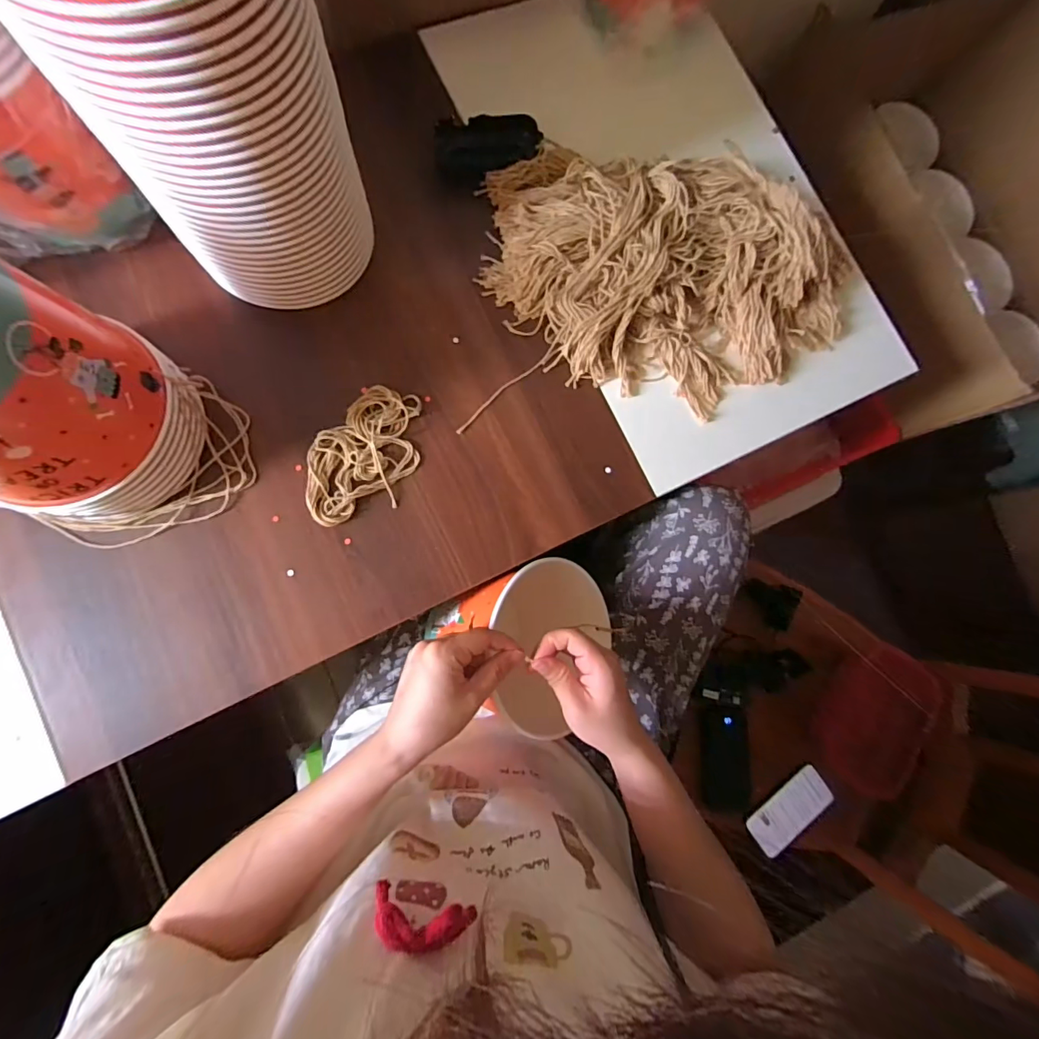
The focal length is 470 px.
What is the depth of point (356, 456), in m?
0.422
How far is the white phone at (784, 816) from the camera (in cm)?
78.5
